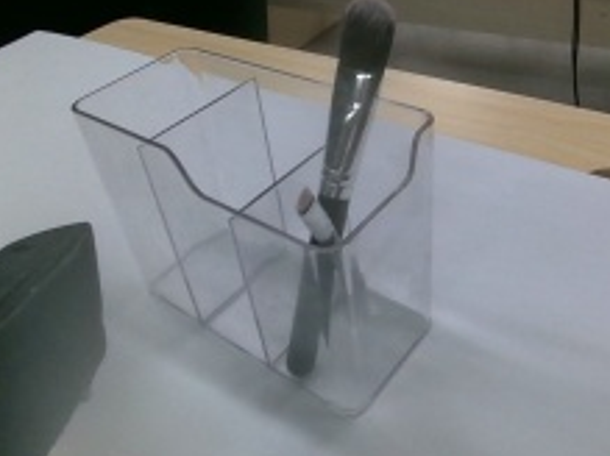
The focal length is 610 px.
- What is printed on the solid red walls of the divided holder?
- The holder's walls aren't red; they are clear, with no print visible.
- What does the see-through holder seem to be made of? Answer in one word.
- Plastic
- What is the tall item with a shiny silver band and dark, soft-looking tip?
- A makeup brush
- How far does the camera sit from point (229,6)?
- 127.8 cm
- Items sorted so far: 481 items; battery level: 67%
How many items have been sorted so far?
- 481 items
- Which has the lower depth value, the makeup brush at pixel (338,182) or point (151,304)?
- The makeup brush at pixel (338,182)
